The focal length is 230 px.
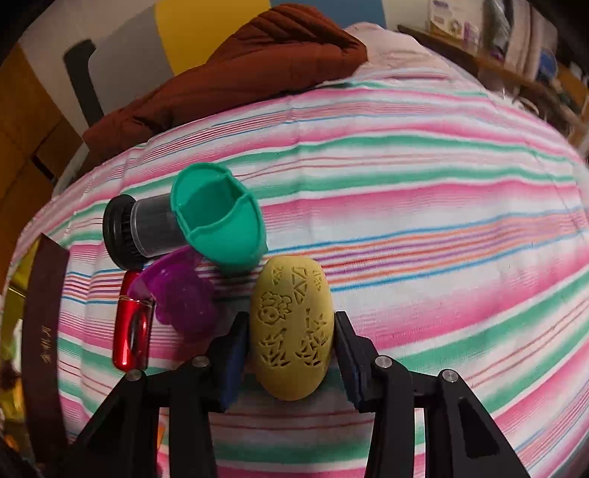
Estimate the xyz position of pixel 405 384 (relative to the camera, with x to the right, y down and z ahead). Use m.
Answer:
(0.037, 0.048, 0.059)

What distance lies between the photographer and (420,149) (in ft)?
0.59

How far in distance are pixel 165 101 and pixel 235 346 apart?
33.1cm

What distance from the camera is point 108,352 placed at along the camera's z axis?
4.76 inches

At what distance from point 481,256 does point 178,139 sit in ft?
1.09

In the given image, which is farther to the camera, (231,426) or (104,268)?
(104,268)

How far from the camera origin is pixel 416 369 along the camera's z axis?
3.85 inches

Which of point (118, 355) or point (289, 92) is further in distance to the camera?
point (289, 92)

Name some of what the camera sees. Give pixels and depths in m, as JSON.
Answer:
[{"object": "yellow carved egg", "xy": [292, 332], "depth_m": 0.096}]

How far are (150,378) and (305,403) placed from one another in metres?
0.08

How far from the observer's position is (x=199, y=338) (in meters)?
0.12

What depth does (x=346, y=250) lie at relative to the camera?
0.14 m

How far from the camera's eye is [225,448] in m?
0.09

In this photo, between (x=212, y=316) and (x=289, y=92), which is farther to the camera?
(x=289, y=92)

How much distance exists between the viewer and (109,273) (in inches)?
6.25

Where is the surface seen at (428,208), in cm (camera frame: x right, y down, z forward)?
(9.9, -2.4, 14.8)

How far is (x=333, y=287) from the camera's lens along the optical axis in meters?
0.13

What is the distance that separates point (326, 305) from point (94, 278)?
8.83 inches
